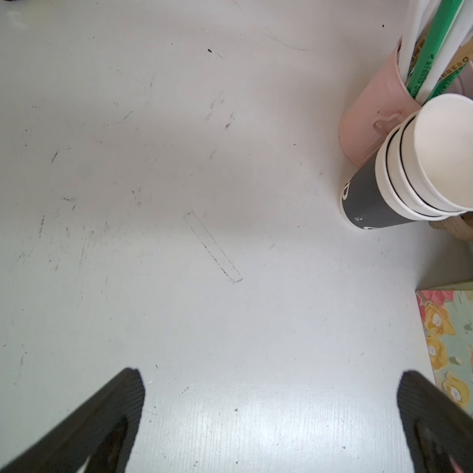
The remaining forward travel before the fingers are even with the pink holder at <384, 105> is 227 millimeters.
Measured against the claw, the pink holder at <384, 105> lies right.
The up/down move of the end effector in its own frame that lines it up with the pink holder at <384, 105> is 78 millimeters up.
